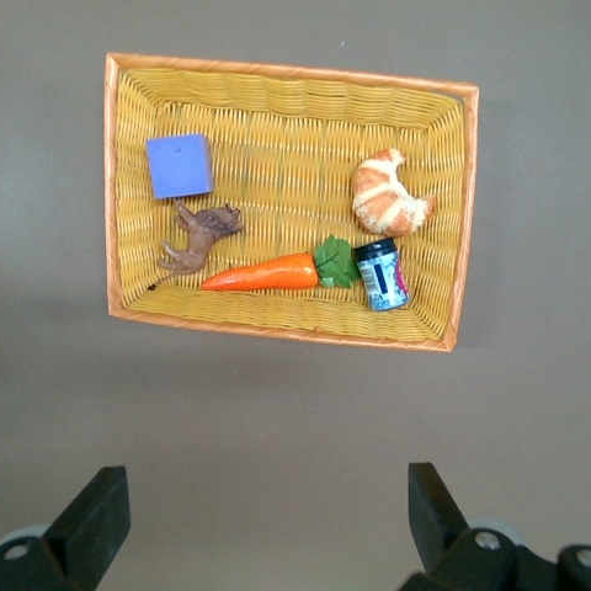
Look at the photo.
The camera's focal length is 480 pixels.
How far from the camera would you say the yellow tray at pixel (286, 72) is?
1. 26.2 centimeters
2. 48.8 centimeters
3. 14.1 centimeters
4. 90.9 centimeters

2

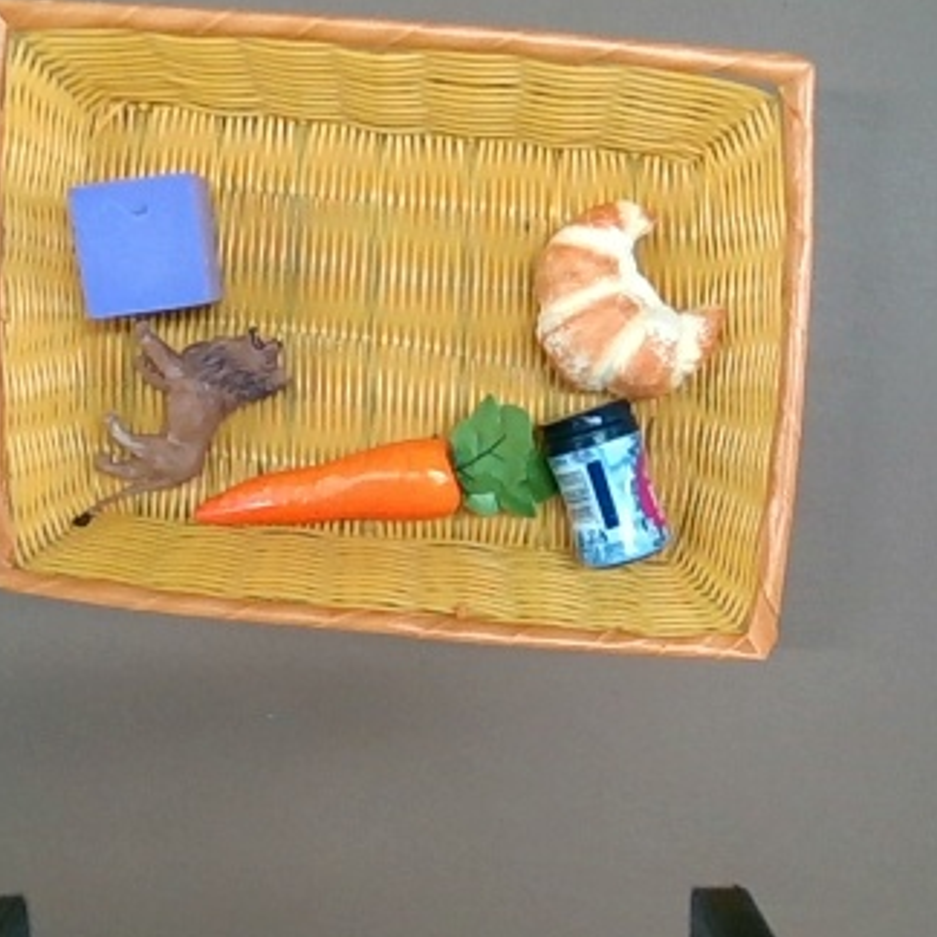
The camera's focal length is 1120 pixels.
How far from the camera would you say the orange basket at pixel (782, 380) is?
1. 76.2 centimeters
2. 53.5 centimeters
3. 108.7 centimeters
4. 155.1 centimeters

2

